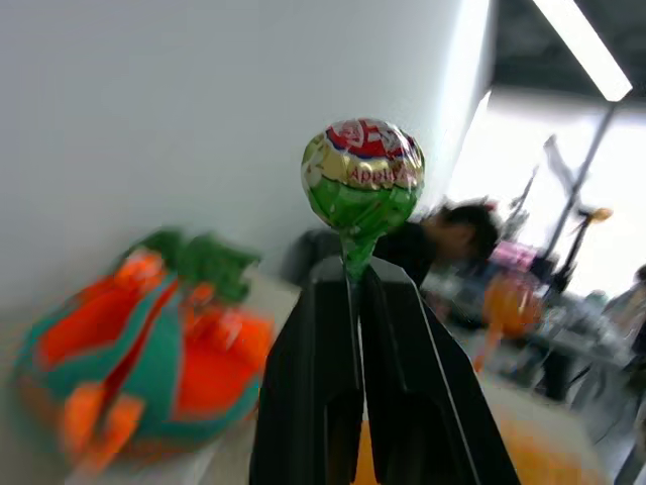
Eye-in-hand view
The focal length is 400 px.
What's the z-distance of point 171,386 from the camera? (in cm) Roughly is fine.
32
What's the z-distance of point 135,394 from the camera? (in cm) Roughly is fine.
30
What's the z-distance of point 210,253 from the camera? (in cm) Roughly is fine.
71
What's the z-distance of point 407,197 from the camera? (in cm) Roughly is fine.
9
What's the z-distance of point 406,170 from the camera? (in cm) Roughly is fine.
9
